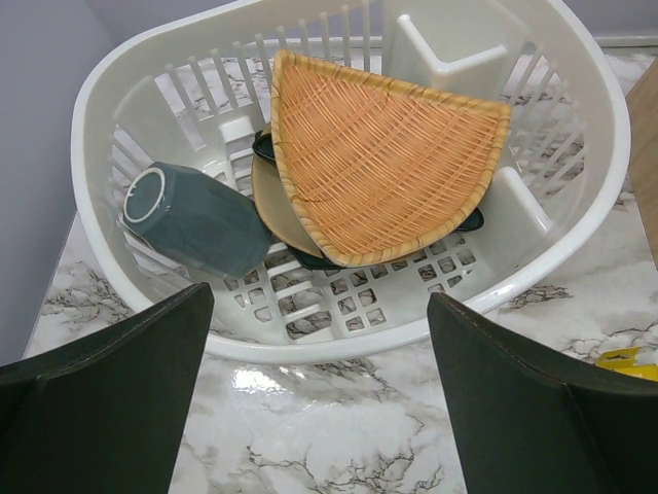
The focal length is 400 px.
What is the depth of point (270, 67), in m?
0.41
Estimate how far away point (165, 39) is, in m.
0.35
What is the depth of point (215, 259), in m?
0.34
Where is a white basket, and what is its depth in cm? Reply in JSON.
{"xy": [172, 97], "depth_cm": 40.8}
